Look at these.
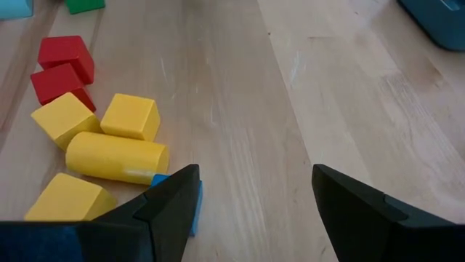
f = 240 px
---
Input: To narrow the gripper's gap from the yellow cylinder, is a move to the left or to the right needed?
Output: Left
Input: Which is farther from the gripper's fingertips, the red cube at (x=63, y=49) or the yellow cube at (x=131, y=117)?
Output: The red cube
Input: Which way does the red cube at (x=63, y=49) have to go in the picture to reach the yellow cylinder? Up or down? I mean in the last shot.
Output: Down
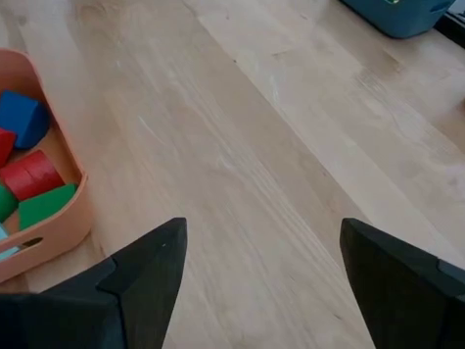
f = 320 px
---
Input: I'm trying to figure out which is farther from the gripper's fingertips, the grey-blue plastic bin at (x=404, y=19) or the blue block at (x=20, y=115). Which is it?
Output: The grey-blue plastic bin
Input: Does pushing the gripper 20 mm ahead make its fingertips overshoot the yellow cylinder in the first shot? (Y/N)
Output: N
